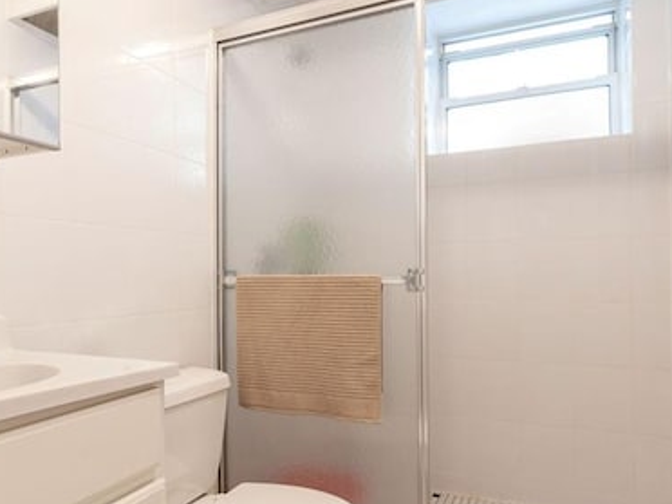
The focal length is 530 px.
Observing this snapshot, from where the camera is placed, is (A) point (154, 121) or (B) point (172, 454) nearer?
(B) point (172, 454)

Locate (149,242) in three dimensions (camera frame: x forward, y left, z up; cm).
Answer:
(158, 58, 3)

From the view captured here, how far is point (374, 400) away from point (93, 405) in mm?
981

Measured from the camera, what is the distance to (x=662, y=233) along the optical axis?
210cm

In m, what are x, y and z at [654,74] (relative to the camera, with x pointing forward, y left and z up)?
(2.14, -1.20, 0.67)

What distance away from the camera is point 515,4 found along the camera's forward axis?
235 cm

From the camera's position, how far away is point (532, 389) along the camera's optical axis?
7.31 ft

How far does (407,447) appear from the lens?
5.36 ft

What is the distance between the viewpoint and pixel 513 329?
7.41 feet

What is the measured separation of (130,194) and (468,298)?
148 centimetres

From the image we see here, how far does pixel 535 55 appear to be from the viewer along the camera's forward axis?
2501mm

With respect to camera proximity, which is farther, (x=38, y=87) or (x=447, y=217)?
(x=447, y=217)

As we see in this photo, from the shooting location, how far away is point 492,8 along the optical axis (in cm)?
238

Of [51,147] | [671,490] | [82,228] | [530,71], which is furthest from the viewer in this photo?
[530,71]

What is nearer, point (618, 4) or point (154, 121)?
point (154, 121)

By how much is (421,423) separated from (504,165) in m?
1.20

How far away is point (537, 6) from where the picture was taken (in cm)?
237

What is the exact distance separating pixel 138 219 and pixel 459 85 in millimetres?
1756

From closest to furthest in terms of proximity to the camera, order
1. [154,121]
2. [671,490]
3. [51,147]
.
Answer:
[51,147]
[154,121]
[671,490]

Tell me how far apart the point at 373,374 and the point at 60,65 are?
3.88 feet

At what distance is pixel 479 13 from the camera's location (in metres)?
2.42

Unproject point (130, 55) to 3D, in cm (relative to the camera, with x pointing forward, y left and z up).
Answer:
(153, 61, 58)

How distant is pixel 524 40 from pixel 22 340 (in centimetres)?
238
